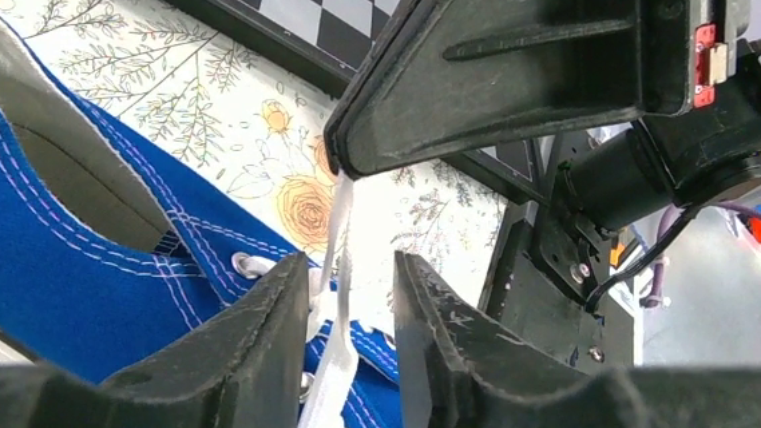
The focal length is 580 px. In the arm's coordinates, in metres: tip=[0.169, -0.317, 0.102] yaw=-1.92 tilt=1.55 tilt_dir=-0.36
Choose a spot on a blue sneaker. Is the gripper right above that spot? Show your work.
Blue sneaker: at (32, 229)
Going straight down, the gripper lands at: (201, 374)
Offset right in the image ≈ -0.071 m
Offset up in the image ≈ 0.002 m
Image right, in the arm's axes = (cos(yaw), sin(yaw)) = (cos(-1.92), sin(-1.92)) = (-0.342, -0.940)
Image up, in the arm's axes = (-sin(yaw), cos(yaw)) = (0.940, -0.342)
Move = offset right × image right + offset up × image up = -0.071 × (-0.342, -0.940) + 0.002 × (0.940, -0.342) = (0.026, 0.066) m
New position = tip + move = (0.169, -0.317) + (0.026, 0.066) = (0.195, -0.251) m
Distance to move = √(0.026² + 0.066²) = 0.071 m
Lined up (within 0.02 m)? 0.071 ≥ 0.02, so no
